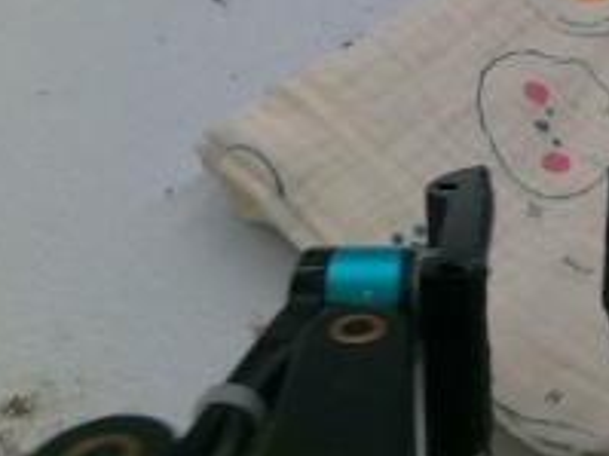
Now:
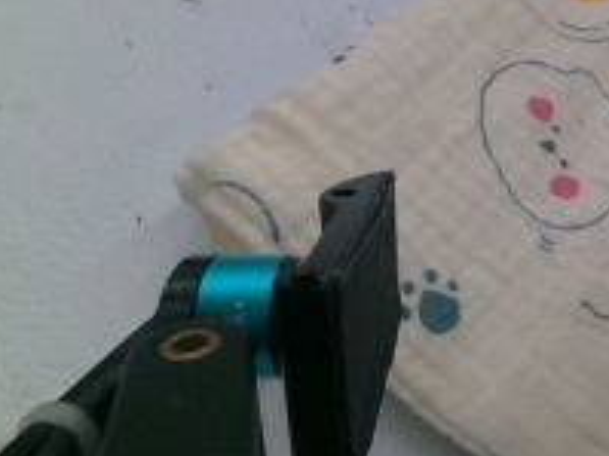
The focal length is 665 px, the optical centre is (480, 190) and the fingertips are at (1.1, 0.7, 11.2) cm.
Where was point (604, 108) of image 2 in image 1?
[597, 95]
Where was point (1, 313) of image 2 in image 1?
[44, 269]
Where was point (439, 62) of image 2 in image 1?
[440, 49]
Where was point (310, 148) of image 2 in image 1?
[314, 117]
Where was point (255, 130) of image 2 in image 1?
[267, 102]
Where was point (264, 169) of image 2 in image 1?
[271, 133]
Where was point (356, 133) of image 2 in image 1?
[359, 106]
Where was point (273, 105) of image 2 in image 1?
[284, 82]
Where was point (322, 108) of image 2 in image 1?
[328, 84]
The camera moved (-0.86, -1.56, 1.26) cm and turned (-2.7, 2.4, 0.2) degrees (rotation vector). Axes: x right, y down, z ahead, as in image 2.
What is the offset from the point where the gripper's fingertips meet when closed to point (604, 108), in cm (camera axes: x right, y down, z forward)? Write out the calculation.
Match in image 1: (597, 95)
Lens distortion: small
With the camera's turn undone = (597, 95) rotated by (2.7, -2.4, -0.2) degrees = (569, 63)
Parallax in y = 63 - 108 = -45 px
Pixels from centre = 63 - 190 = -127 px
Depth = (focal length × move down - pixels from centre × move ahead) / parallax = (665 × (-1.56) - (-127) × 1.26) / (-45) = (-1037.4 - (-160.02)) / (-45) = -877.38 / (-45) = 19.5 cm
Right of the camera = (x - centre x) × depth / focal length = (604 - 480) × 19.5 / 665 = 3.6 cm
Down from the camera = (y - centre y) × depth / focal length = (108 - 190) × 19.5 / 665 = -2.4 cm
From the fingertips = (right, down, depth) - fingertips = (3.6, -2.4, 19.5) - (1.1, 0.7, 11.2) = (2.5, -3.1, 8.3) cm
Between the fingers? no
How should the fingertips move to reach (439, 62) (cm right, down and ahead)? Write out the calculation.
Match in image 1: (440, 49)
Lens distortion: small
With the camera's turn undone = (440, 49) rotated by (2.7, -2.4, -0.2) degrees = (411, 16)
Parallax in y = 16 - 62 = -46 px
Pixels from centre = 16 - 190 = -174 px
Depth = (focal length × move down - pixels from centre × move ahead) / parallax = (665 × (-1.56) - (-174) × 1.26) / (-46) = (-1037.4 - (-219.24)) / (-46) = -818.16 / (-46) = 17.8 cm
Right of the camera = (x - centre x) × depth / focal length = (439 - 480) × 17.8 / 665 = -1.1 cm
Down from the camera = (y - centre y) × depth / focal length = (62 - 190) × 17.8 / 665 = -3.4 cm
From the fingertips = (right, down, depth) - fingertips = (-1.1, -3.4, 17.8) - (1.1, 0.7, 11.2) = (-2.2, -4.1, 6.6) cm
Between the fingers? no
